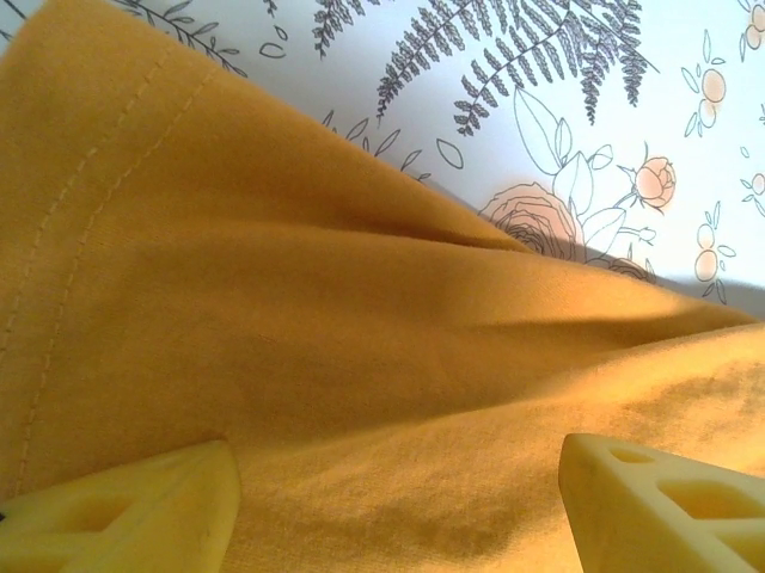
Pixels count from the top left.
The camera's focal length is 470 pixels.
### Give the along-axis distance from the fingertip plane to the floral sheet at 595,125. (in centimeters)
The floral sheet at 595,125 is 7.3 centimeters ahead.

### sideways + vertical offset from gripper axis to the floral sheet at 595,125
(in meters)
In gripper coordinates, pointing the fingers straight at the floral sheet at 595,125 calls for a shift of 0.059 meters to the right and 0.055 meters up.

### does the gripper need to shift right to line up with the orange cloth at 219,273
no

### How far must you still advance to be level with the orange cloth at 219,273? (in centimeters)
Approximately 1.1 centimeters.

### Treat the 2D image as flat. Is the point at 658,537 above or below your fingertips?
In the 2D image, the point at 658,537 is below the fingertips.

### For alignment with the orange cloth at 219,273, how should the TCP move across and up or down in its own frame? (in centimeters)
Move 3.4 centimeters to the left and 3.6 centimeters up.

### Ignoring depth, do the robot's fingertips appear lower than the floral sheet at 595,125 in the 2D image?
Yes.

